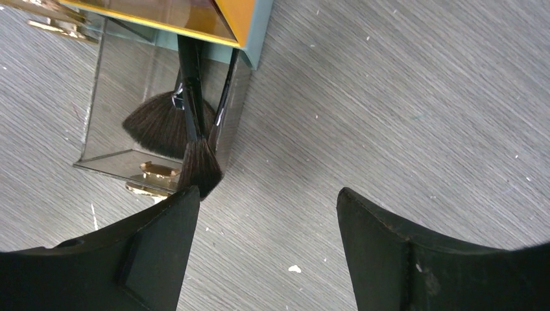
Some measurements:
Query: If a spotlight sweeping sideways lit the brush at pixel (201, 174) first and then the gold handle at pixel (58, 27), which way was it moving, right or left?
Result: Left
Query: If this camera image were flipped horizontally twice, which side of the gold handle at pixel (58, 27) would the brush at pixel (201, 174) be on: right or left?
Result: Right
